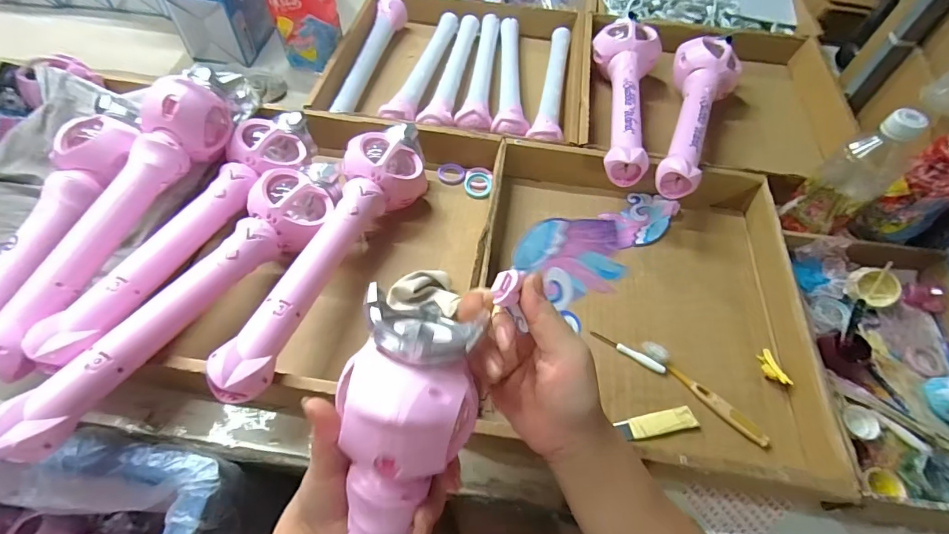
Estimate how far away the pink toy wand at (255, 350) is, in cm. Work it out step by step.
Edges: (417, 130), (209, 388)
True size ≈ 35.2 cm
Size in pixels = √((417 − 209)² + (388 − 130)²) = 331 px
Focal length ≈ 440 px
Depth = focal length × true size / size in pixels = 440 × 35.2 / 331 = 46.8 cm
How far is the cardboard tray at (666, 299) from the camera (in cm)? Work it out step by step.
Edges: (501, 143), (858, 498)
True size ≈ 56.2 cm
Size in pixels = √((858 − 501)² + (498 − 143)²) = 503 px
Depth = focal length × true size / size in pixels = 440 × 56.2 / 503 = 49.2 cm
